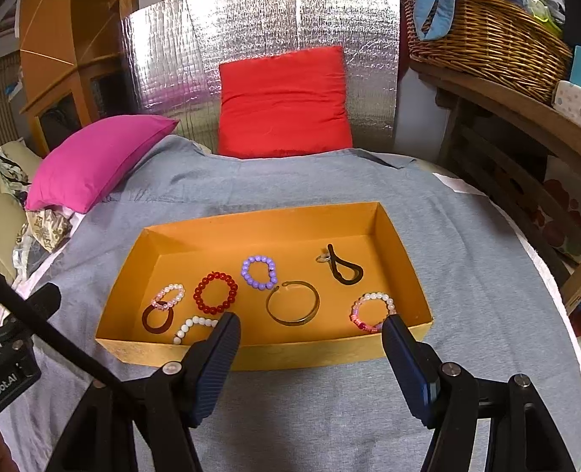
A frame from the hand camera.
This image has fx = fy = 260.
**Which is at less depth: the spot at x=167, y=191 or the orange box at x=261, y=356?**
The orange box at x=261, y=356.

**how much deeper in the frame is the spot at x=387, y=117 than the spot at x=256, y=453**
Around 651mm.

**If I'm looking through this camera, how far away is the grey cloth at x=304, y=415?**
Around 209mm.

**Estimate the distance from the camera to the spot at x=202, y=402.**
Around 61mm.

